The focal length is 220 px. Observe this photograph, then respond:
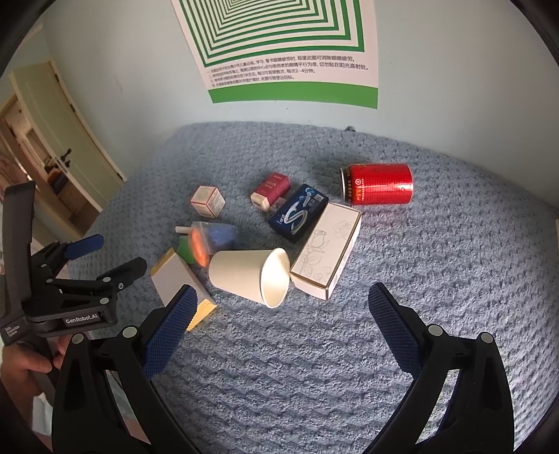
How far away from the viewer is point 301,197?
13.05 inches

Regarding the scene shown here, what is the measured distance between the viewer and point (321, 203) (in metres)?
0.32

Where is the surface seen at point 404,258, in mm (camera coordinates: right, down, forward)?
(170, 42, 264)

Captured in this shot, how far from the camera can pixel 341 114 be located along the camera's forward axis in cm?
43.9

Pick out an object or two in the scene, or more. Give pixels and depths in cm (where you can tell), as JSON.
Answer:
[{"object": "door", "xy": [52, 140]}, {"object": "rose-printed box", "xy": [328, 250], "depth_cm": 24.3}, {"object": "paper cup", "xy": [250, 276], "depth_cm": 22.6}]

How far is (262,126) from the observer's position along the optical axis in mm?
537

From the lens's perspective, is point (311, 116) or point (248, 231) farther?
point (311, 116)

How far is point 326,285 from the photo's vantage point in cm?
22.0

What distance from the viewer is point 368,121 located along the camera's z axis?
1.372 feet

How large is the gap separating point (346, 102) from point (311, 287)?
15.95 inches

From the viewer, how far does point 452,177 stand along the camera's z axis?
12.54 inches

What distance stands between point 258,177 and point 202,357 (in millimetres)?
331

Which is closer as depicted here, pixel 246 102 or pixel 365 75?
pixel 365 75

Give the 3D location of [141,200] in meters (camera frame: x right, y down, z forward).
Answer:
(-0.369, -0.072, 0.470)

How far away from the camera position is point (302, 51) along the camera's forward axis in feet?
1.13

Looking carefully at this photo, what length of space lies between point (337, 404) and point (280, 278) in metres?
0.17

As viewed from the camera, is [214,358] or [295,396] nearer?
[295,396]

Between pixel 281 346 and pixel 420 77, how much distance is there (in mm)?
510
